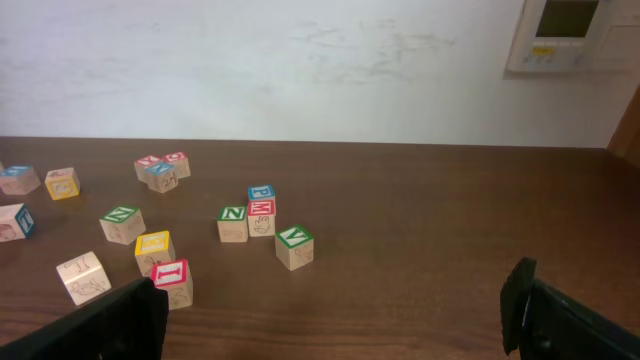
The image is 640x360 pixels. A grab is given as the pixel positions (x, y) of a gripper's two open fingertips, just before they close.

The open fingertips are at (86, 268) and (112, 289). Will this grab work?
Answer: Yes

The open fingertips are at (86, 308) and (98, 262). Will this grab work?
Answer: Yes

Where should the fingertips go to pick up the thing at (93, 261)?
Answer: [[47, 316], [108, 258]]

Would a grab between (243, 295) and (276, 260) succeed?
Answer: No

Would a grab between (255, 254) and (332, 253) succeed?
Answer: Yes

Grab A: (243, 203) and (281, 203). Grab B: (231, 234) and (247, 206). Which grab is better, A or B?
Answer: A

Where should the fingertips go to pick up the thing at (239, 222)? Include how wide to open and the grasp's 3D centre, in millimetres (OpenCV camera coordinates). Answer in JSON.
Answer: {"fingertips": [[215, 222], [284, 214]], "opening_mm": 84, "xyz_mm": [-82, 48, 399]}

